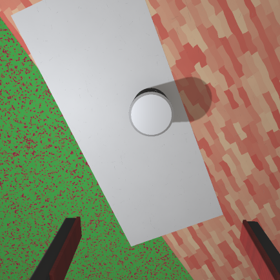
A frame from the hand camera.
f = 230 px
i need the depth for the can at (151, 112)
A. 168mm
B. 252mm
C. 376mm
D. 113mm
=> C.
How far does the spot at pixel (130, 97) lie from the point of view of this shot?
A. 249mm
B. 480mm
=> B.
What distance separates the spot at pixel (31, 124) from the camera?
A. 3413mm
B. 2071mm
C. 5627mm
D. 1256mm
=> D.
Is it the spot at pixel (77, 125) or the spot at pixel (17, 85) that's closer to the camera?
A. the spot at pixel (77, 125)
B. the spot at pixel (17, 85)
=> A.
